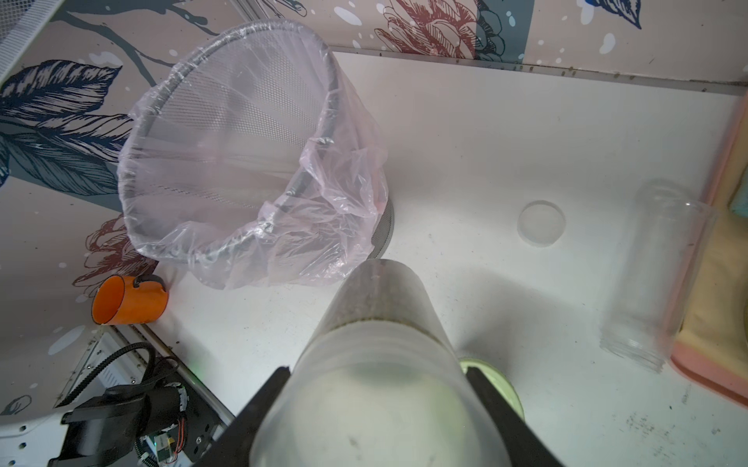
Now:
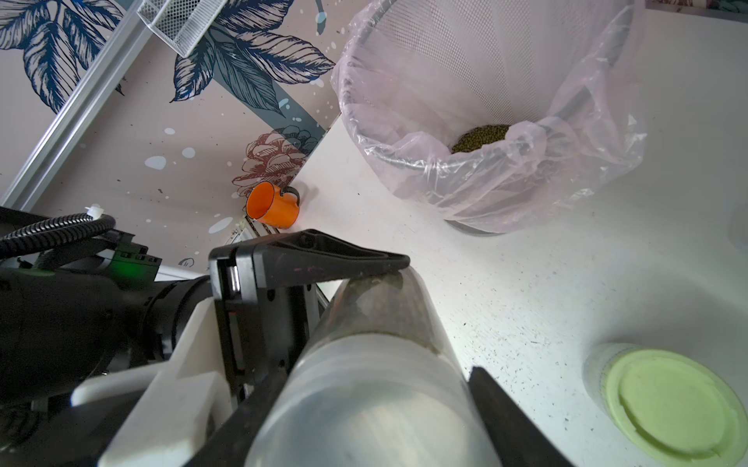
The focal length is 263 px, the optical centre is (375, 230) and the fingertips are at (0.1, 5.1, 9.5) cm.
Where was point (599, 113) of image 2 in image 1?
[322, 184]
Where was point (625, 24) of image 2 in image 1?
[331, 108]
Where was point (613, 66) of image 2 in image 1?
[327, 144]
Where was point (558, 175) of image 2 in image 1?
[342, 230]
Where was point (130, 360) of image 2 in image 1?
out of view
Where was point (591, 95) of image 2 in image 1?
[310, 173]
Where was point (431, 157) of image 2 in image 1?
[192, 249]
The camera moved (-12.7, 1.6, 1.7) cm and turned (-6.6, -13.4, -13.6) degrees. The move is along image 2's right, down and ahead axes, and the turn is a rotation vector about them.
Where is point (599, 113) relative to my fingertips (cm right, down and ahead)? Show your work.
Match in image 1: (322, 184)
Lens distortion: small
Corrected for the turn = (322, 184) rotated by (6.6, 13.4, 13.6) degrees = (399, 149)
Disparity in x = 399 - 599 = -200 px
Pixels from centre = 399 - 375 = 24 px
Depth = (focal length · move right - pixels from centre · move ahead) / disparity = (263 · (-12.7) - 24 · 1.7) / (-200) = (-3340.1 - 40.8) / (-200) = -3380.9 / (-200) = 16.9 cm
Right of the camera ≈ 14.5 cm
Down from the camera ≈ -7.1 cm
Offset = (right, down, depth) - fingertips = (14.5, -7.1, 16.9) - (0.1, 5.1, 9.5) = (14.4, -12.2, 7.4) cm
Between the fingers? no
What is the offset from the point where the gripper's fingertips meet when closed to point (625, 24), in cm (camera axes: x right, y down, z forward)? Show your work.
Match in image 1: (331, 108)
Lens distortion: small
Corrected for the turn = (331, 108) rotated by (6.6, 13.4, 13.6) degrees = (427, 69)
Disparity in x = 427 - 625 = -198 px
Pixels from centre = 427 - 375 = 52 px
Depth = (focal length · move right - pixels from centre · move ahead) / disparity = (263 · (-12.7) - 52 · 1.7) / (-198) = (-3340.1 - 88.4) / (-198) = -3428.5 / (-198) = 17.3 cm
Right of the camera ≈ 16.5 cm
Down from the camera ≈ -12.7 cm
Offset = (right, down, depth) - fingertips = (16.5, -12.7, 17.3) - (0.1, 5.1, 9.5) = (16.4, -17.8, 7.8) cm
Between the fingers? no
